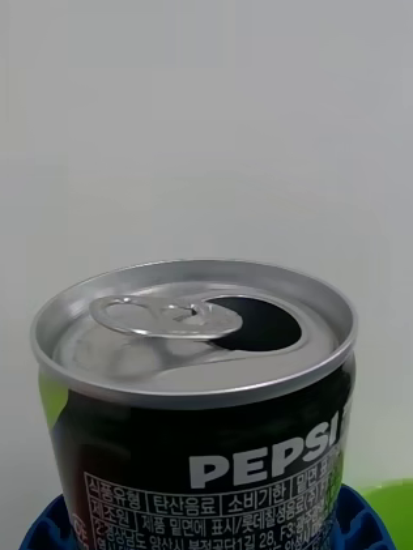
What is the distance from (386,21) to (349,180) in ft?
0.265

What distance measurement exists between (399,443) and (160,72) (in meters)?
0.298

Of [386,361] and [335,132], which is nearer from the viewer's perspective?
[335,132]

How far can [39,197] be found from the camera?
0.646 feet

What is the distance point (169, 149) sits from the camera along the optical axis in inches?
8.70

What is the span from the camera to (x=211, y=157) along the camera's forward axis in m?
0.231

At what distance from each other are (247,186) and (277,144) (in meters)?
0.025

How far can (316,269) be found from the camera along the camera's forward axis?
27.8cm

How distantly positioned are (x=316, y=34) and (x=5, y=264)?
17.7 centimetres

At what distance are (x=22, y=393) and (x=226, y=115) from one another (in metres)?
0.147

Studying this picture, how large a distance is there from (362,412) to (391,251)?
0.107 m

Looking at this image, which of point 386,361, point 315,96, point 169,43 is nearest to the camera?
point 169,43

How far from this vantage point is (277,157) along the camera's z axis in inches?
9.83

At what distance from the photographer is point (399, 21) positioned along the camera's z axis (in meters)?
0.276

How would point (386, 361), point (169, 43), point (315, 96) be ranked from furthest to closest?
point (386, 361)
point (315, 96)
point (169, 43)

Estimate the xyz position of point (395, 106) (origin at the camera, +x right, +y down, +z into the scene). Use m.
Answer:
(0.102, -0.091, 0.284)

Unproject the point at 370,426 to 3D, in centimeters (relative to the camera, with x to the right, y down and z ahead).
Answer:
(11.1, 10.3, 33.9)

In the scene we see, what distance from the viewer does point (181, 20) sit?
0.217 metres

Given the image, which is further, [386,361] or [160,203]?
[386,361]

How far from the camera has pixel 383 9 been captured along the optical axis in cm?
26.9

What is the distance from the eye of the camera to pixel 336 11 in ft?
0.835

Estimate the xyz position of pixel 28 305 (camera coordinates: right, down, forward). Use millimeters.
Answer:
(-69, 12, 200)
